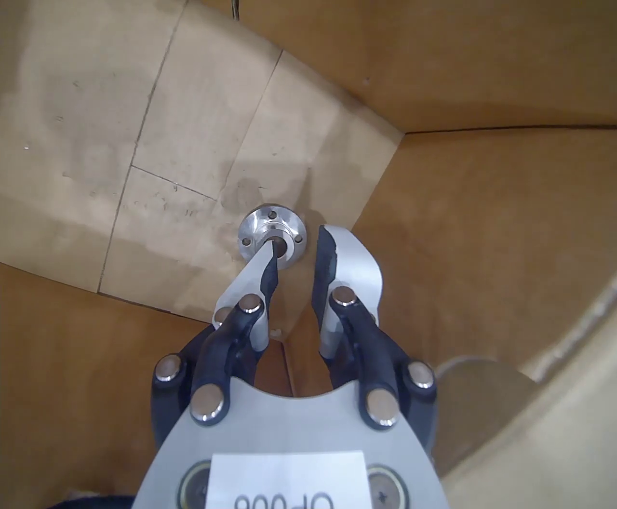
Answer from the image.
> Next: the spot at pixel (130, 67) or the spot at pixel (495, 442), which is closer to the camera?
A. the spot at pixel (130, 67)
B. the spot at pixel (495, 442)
B.
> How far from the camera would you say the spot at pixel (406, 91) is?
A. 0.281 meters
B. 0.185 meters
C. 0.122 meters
C.
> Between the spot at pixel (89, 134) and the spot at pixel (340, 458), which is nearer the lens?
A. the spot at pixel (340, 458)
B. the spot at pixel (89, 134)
A.
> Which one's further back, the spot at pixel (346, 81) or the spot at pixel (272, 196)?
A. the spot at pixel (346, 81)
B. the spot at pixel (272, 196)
B.
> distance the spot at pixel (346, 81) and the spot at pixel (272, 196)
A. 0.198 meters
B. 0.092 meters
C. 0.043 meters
B.
